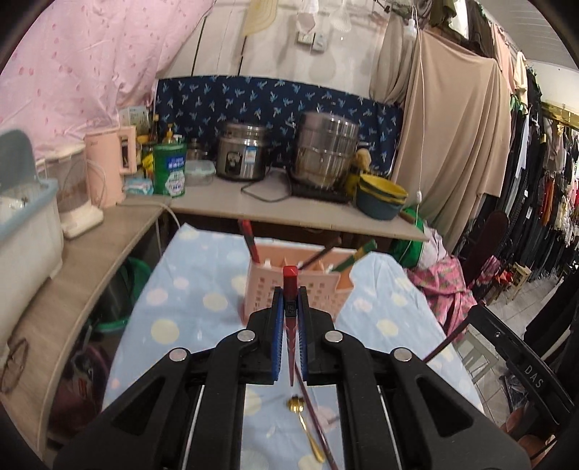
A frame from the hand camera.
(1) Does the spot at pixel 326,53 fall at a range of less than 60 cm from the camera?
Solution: no
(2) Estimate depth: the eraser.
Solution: I can't see the eraser here.
